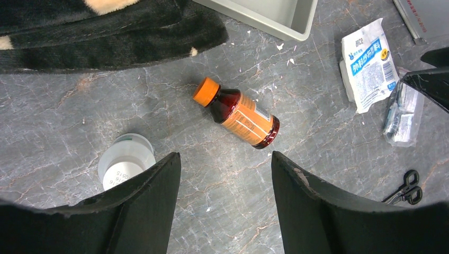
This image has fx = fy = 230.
### Relative to where the hand is now, is the orange cap at [206, 92] left or right?
left

### Along the approach axis only, how far from the fingertips to the orange cap at [206, 92]?
9.8 centimetres

### right shift needed to reach the white bottle at [126, 165]? Answer yes or no.
no

